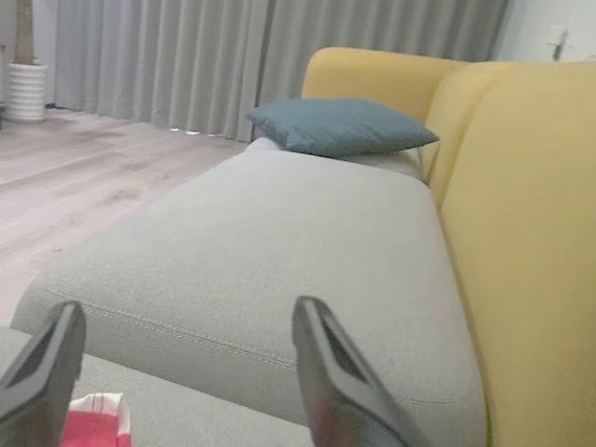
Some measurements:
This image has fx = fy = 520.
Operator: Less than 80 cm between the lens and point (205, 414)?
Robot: Yes.
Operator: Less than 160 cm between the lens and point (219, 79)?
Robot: No.
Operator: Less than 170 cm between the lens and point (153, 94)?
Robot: No.
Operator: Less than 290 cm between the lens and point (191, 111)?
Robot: No.
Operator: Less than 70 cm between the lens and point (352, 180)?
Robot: No.
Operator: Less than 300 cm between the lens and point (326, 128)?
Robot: Yes.
